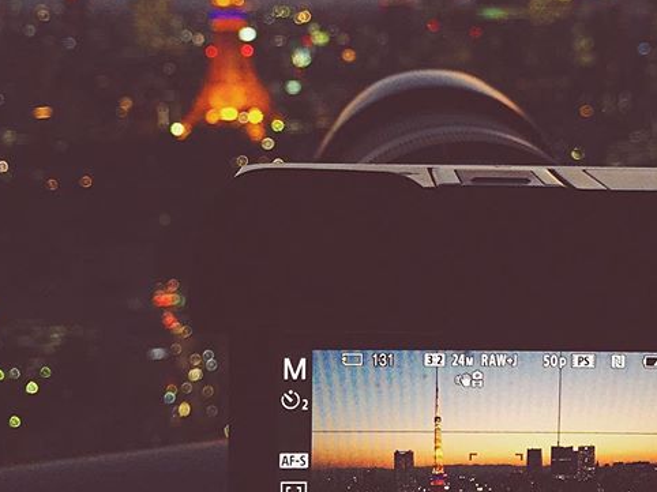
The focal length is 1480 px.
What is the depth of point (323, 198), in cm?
24.5
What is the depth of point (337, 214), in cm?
24.5
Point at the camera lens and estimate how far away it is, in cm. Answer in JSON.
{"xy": [432, 124], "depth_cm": 30.7}
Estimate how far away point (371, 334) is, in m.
0.245
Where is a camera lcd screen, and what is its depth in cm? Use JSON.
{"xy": [495, 472], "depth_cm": 24.5}
